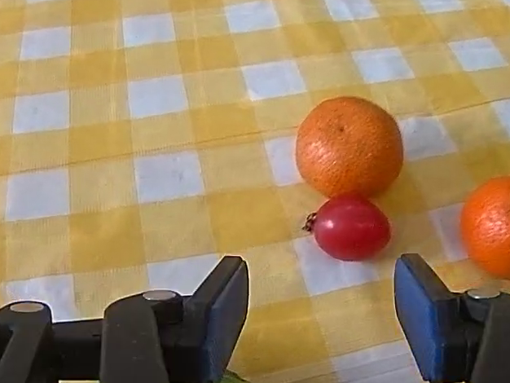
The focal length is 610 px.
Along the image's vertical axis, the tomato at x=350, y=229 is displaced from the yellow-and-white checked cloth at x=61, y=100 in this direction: down.
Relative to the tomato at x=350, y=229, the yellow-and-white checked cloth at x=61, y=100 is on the left in the image.
